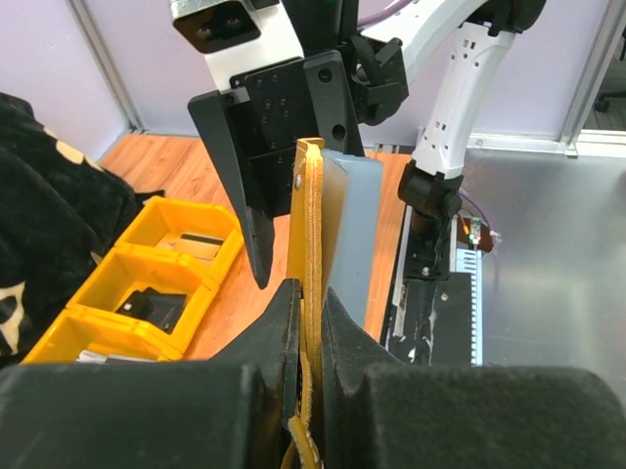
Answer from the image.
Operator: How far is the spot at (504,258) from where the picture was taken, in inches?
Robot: Estimated at 26.4 in.
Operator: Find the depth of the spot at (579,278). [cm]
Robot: About 62.9 cm from the camera.
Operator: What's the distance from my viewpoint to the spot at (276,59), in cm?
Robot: About 25.2 cm.
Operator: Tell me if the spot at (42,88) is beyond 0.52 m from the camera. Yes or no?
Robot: yes
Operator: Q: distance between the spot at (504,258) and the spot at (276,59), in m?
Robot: Close to 0.551 m.
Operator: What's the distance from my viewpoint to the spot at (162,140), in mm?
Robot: Roughly 1009 mm.
